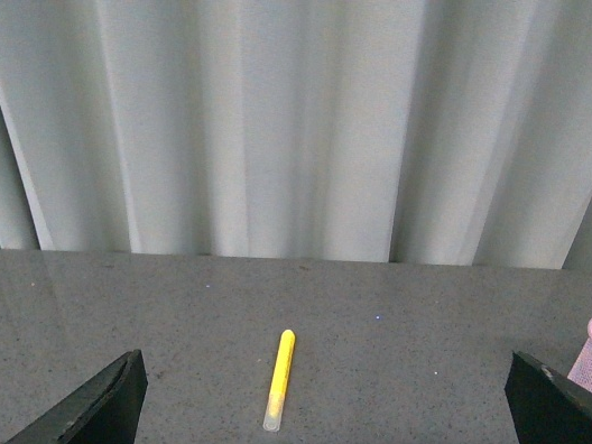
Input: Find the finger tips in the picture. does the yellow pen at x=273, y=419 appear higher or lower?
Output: lower
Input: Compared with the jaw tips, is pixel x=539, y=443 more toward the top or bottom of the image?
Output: bottom
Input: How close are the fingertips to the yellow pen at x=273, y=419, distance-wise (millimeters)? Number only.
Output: 329
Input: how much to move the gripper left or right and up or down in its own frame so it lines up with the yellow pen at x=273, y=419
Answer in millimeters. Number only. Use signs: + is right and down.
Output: (-17, 251)
